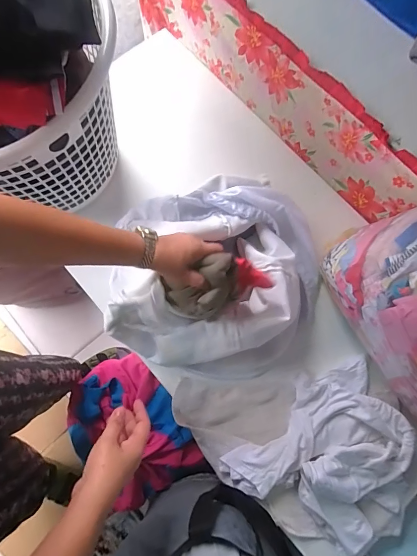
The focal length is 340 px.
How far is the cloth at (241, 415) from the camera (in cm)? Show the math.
Edges: (172, 408), (290, 412)
Physical size ≈ 24.1 cm
Size in the image = √((290 - 172)² + (412 - 408)²) = 118 px
Distance from the camera = focal length × physical size / size in the image = 340 × 24.1 / 118 = 69.4 cm
